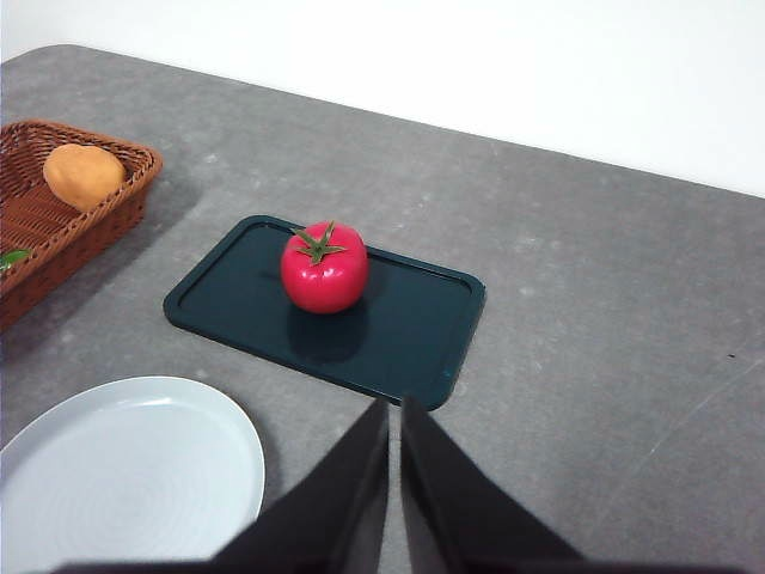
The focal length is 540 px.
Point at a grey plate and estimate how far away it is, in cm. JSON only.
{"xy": [121, 472], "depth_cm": 37.7}
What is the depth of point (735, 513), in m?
0.383
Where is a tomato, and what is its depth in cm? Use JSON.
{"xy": [324, 267], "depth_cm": 45.2}
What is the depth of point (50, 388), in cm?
42.8
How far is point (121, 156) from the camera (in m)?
0.564
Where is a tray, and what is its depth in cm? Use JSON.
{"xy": [412, 329], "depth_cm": 48.5}
